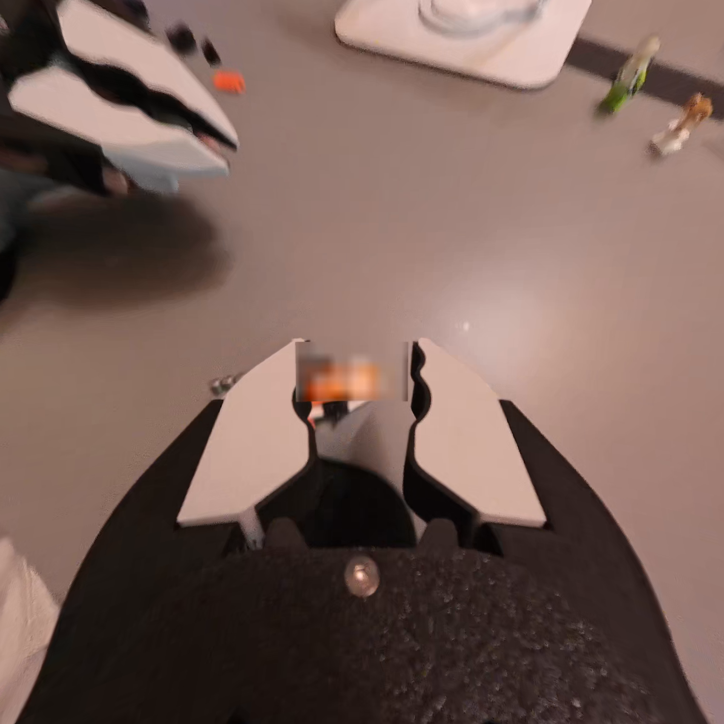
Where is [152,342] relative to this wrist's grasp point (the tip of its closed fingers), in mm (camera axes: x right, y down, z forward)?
(-155, -6, 80)

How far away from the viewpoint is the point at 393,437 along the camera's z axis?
19.5cm

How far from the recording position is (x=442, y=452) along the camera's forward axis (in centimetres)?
7.6

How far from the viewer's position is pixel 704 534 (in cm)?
17.1

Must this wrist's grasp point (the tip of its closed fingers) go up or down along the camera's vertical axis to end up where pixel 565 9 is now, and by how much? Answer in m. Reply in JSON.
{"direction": "up", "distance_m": 0.341}

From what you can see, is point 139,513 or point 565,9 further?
point 565,9

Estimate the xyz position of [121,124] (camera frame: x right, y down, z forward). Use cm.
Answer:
(-11.9, -11.8, 15.1)

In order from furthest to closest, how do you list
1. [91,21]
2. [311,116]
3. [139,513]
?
[311,116]
[91,21]
[139,513]

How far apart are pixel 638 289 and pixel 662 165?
4.74 inches

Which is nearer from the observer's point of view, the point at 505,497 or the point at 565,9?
the point at 505,497

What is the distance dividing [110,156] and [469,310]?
0.735ft

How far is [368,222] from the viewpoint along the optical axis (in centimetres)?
24.5

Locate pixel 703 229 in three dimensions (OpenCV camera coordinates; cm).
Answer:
(25.3, -9.8, 22.6)

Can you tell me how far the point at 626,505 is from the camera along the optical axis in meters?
0.18

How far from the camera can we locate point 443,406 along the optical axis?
0.09 m

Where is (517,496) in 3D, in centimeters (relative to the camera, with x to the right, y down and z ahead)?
(3.4, 2.9, 6.6)

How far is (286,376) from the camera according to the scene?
102mm

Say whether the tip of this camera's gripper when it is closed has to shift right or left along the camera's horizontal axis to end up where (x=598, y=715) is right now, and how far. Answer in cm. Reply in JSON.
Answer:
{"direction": "right", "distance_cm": 2.9}

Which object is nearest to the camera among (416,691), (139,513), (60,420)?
(416,691)

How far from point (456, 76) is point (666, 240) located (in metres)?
0.23

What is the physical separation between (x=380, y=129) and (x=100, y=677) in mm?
349

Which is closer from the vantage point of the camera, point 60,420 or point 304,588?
point 304,588

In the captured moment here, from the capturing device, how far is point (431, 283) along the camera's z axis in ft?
0.74

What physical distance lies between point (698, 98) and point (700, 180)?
0.06 metres

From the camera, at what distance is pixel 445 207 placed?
245 mm

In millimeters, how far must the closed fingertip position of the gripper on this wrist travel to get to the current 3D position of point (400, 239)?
133

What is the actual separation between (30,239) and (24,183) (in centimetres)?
4.3
